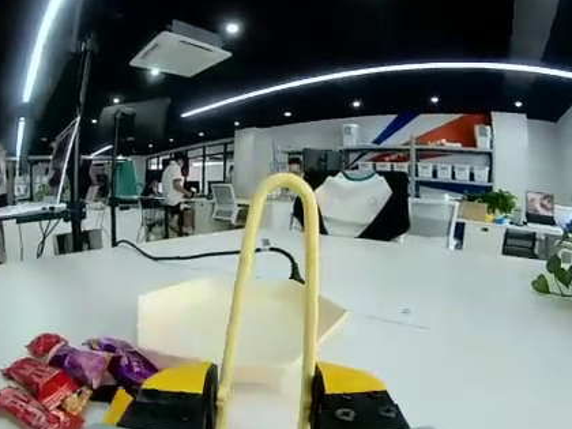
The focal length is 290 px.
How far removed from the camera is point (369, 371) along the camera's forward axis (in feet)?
0.687

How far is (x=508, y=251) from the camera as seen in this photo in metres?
2.583

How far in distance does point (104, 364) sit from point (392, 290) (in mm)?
402

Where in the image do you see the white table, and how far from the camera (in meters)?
(471, 360), 0.206 meters

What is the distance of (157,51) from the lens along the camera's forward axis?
2.569m

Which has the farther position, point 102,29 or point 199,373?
point 102,29

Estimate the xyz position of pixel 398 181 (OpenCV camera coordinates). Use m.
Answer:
(0.417, -0.125, 1.002)

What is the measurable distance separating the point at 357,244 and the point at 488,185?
4006 mm

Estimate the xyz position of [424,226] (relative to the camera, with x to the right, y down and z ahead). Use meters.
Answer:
(1.090, 0.080, 2.069)

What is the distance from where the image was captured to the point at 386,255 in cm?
68.7

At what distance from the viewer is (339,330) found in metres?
0.290

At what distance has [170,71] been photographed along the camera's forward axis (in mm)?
3122

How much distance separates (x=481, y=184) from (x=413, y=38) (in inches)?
91.61

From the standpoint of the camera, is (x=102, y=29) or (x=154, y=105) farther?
(x=102, y=29)

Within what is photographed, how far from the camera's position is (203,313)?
30.5cm

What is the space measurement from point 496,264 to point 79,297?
0.868 metres

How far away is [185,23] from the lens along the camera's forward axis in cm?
241.7

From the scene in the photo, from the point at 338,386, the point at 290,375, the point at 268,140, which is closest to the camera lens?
the point at 338,386

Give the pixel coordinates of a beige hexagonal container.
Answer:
(248, 315)
